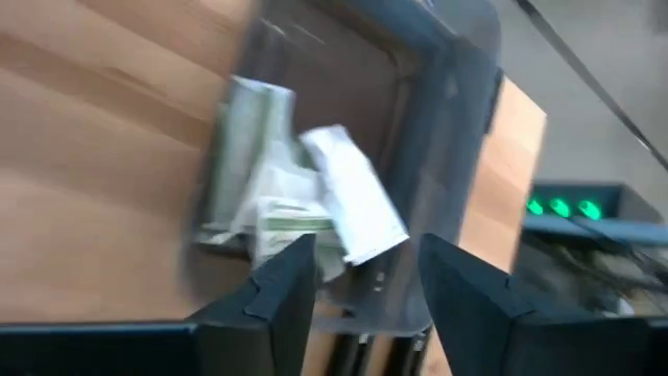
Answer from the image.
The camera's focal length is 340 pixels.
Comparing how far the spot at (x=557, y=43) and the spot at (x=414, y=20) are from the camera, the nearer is the spot at (x=414, y=20).
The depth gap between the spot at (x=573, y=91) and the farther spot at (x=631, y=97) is 44 cm.
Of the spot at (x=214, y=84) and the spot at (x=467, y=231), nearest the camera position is the spot at (x=214, y=84).
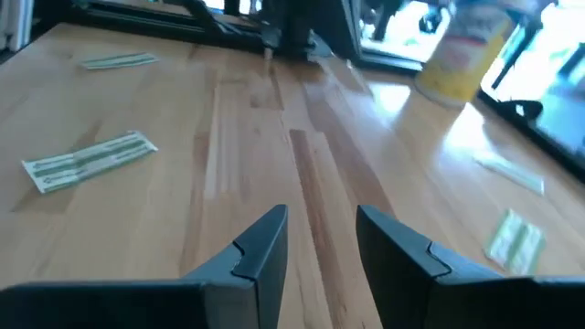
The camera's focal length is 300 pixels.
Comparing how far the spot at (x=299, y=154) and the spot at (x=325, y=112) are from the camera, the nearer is the spot at (x=299, y=154).
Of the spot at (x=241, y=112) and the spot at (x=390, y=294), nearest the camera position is the spot at (x=390, y=294).
